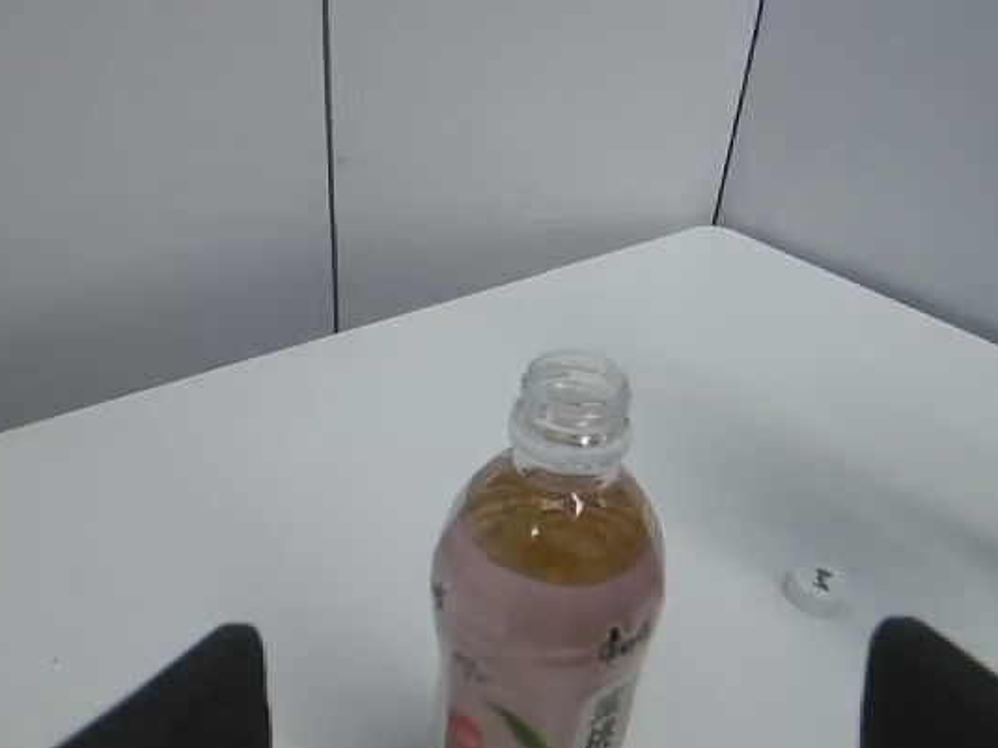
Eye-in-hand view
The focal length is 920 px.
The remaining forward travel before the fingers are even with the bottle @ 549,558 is 4 inches.
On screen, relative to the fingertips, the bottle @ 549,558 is higher.
